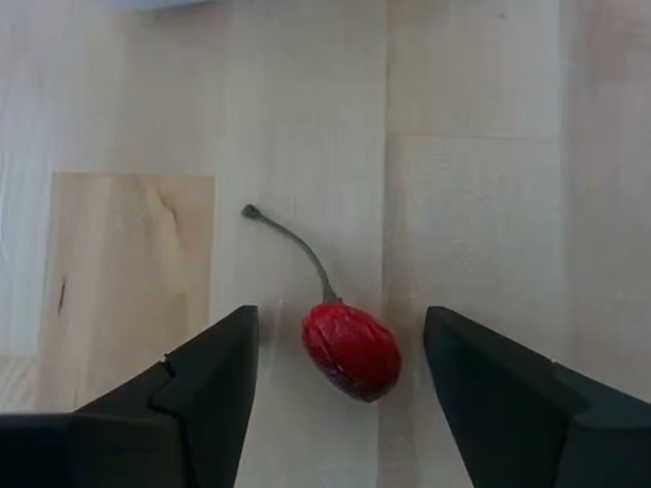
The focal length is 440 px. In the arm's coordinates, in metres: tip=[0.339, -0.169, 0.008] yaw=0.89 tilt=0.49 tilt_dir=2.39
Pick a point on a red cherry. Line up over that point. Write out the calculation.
Red cherry: at (350, 351)
Spot straight below the gripper: (344, 324)
Error right in the picture ≈ -0.001 m
Error up in the picture ≈ -0.006 m
Picture right, in the arm's axes = (cos(yaw), sin(yaw)) = (cos(0.89), sin(0.89)) = (0.629, 0.777)
Picture up, in the arm's axes = (-sin(yaw), cos(yaw)) = (-0.777, 0.629)
Move = error right × picture right + error up × picture up = -0.001 × (0.629, 0.777) + (-0.006) × (-0.777, 0.629) = (0.004, -0.005) m
Goal = tip + move = (0.339, -0.169) + (0.004, -0.005) = (0.343, -0.174) m
Distance to move = √(0.004² + (-0.005)²) = 0.006 m
Lined up already (within 0.02 m)? 0.006 < 0.02, so yes
